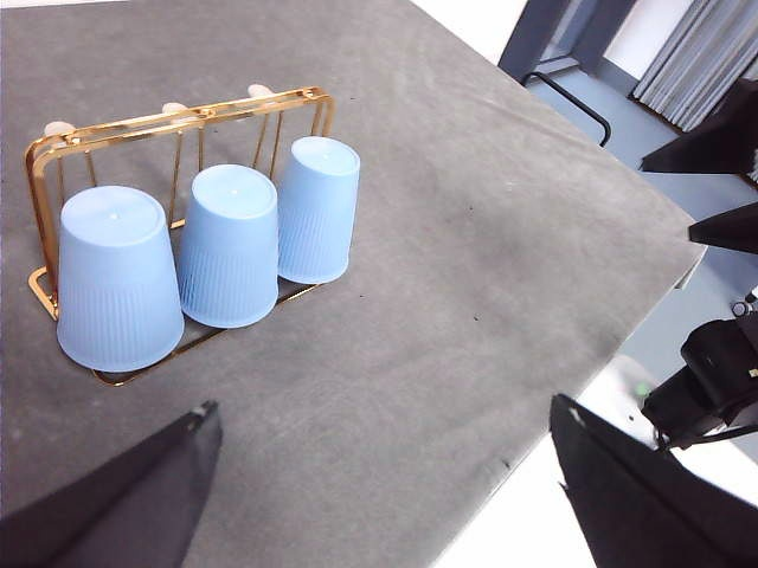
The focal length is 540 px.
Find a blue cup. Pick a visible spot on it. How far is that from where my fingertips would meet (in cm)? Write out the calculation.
Where the fingertips would meet: pixel (392, 413), depth ≈ 12.3 cm
Blue cup: pixel (120, 310), depth ≈ 34.1 cm
Forward = object depth − fingertip depth = 34.1 − 12.3 = 21.8 cm
Right of the fingertips ≈ -17.0 cm
Down from the fingertips ≈ -1.3 cm
Total distance = √(forward² + right² + down²) = √(21.8² + (-17.0)² + (-1.3)²) = 27.7 cm
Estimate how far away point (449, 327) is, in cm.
56.5
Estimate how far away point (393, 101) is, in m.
0.83
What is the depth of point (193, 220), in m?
0.37
